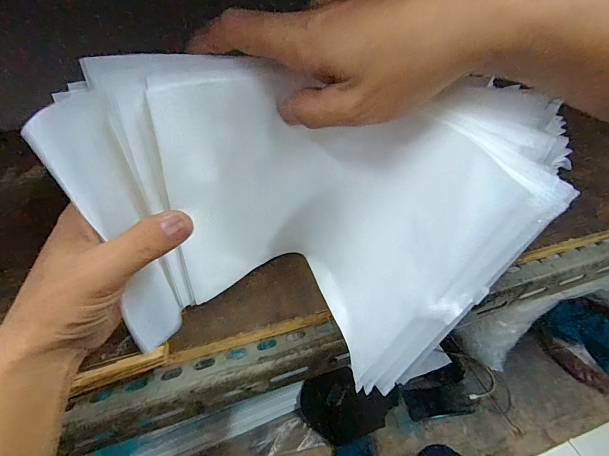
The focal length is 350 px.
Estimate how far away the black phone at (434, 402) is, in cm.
87.2
